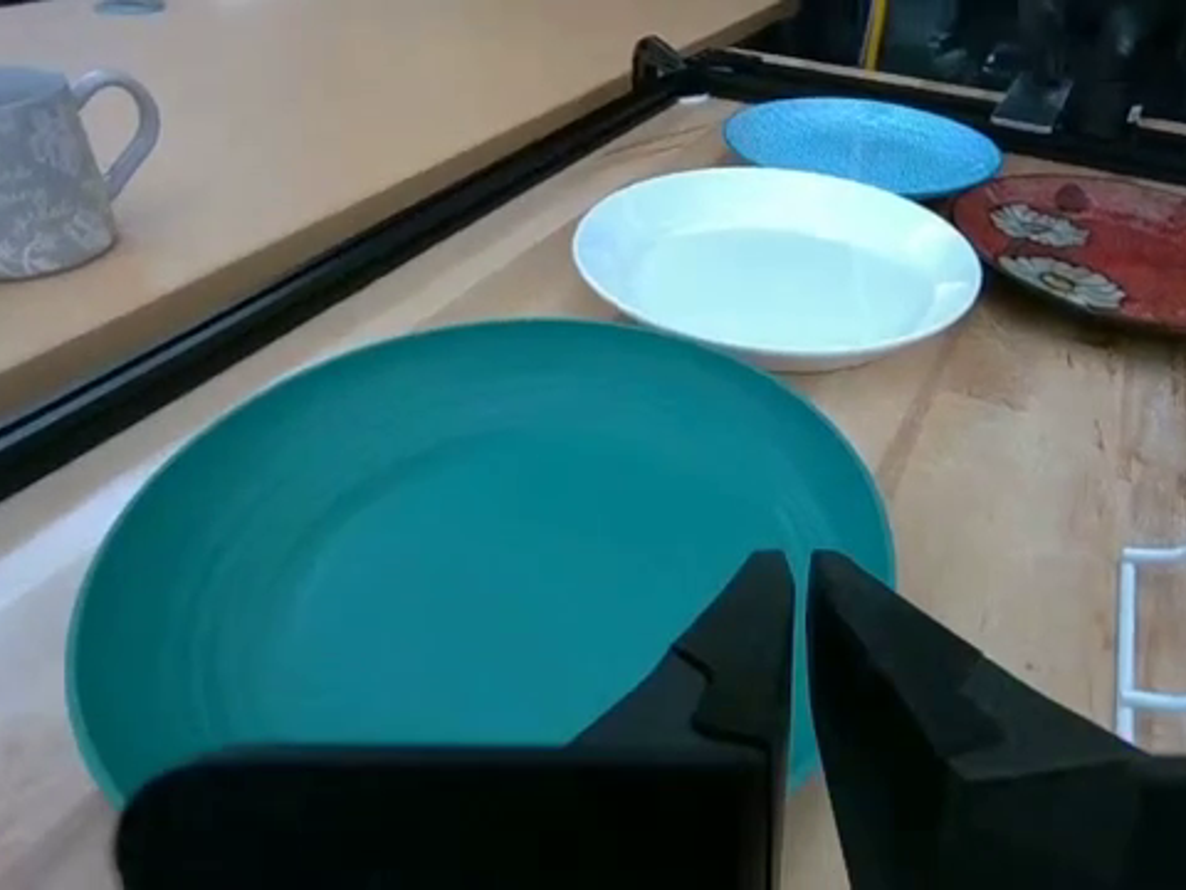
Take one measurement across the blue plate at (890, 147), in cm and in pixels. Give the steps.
Real size ~ 21.3 cm
Edges: (737, 115), (993, 171)
Apparent size = sqrt((993 - 737)**2 + (171 - 115)**2) = 262 px
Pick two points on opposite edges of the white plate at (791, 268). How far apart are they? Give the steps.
Real size ~ 22.3 cm
Edges: (585, 219), (961, 313)
Apparent size = sqrt((961 - 585)**2 + (313 - 219)**2) = 388 px
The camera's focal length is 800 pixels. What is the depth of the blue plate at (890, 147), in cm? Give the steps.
Distance = focal length * real size / apparent size = 800 * 21.3 / 262 = 65.0 cm
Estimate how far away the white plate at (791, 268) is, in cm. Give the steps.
Distance = focal length * real size / apparent size = 800 * 22.3 / 388 = 46.0 cm
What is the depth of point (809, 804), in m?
0.24
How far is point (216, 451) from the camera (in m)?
0.29
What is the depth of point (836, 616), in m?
0.08
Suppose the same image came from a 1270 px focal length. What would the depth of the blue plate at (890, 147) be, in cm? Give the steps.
Distance = focal length * real size / apparent size = 1270 * 21.3 / 262 = 103.2 cm
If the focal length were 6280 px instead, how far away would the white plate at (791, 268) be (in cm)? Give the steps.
Distance = focal length * real size / apparent size = 6280 * 22.3 / 388 = 360.9 cm
